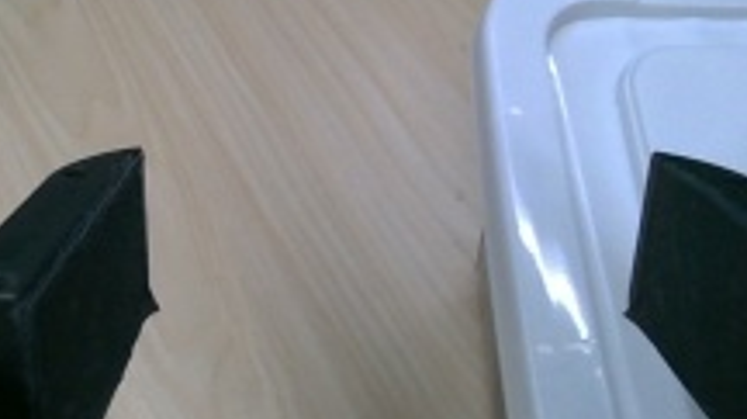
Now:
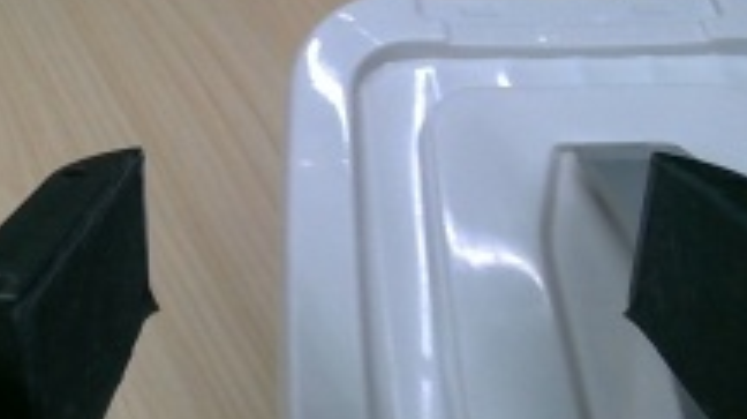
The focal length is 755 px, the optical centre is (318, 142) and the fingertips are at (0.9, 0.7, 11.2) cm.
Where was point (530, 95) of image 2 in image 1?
[727, 54]
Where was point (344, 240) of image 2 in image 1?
[556, 192]
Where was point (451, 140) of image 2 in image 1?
[653, 95]
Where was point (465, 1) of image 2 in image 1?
out of view
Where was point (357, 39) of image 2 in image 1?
out of view
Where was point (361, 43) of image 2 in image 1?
[551, 0]
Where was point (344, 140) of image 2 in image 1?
[544, 94]
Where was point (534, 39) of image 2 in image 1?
out of view
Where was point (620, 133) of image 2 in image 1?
out of view
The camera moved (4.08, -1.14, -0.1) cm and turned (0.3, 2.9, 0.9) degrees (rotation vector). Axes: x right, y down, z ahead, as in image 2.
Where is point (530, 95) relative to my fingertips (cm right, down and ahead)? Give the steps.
Match in image 1: (727, 54)
Lens distortion: small
Without the rotation = (727, 54) rotated by (-0.3, -2.9, -0.9) degrees = (677, 54)
Shift in x = 677 - 530 = 147 px
Pixels from centre = 677 - 318 = 359 px
Depth = (focal length * move right - pixels from centre * move ahead) / shift = (755 * 4.08 - 359 * (-0.1)) / 147 = (3080.4 - (-35.9)) / 147 = 3116.3 / 147 = 21.2 cm
Right of the camera = (x - centre x) * depth / focal length = (530 - 318) * 21.2 / 755 = 6.0 cm
Down from the camera = (y - centre y) * depth / focal length = (95 - 142) * 21.2 / 755 = -1.3 cm
From the fingertips = (right, down, depth) - fingertips = (6.0, -1.3, 21.2) - (0.9, 0.7, 11.2) = (5.1, -2.0, 10.0) cm
Would the fingertips close on that exact spot? no
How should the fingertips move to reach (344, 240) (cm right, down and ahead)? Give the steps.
Match in image 1: (556, 192)
Lens distortion: small
Without the rotation = (556, 192) rotated by (-0.3, -2.9, -0.9) degrees = (515, 192)
Shift in x = 515 - 344 = 171 px
Pixels from centre = 515 - 318 = 197 px
Depth = (focal length * move right - pixels from centre * move ahead) / shift = (755 * 4.08 - 197 * (-0.1)) / 171 = (3080.4 - (-19.7)) / 171 = 3100.1 / 171 = 18.1 cm
Right of the camera = (x - centre x) * depth / focal length = (344 - 318) * 18.1 / 755 = 0.6 cm
Down from the camera = (y - centre y) * depth / focal length = (240 - 142) * 18.1 / 755 = 2.3 cm
From the fingertips = (right, down, depth) - fingertips = (0.6, 2.3, 18.1) - (0.9, 0.7, 11.2) = (-0.3, 1.6, 6.9) cm
Would the fingertips close on that exact spot? no
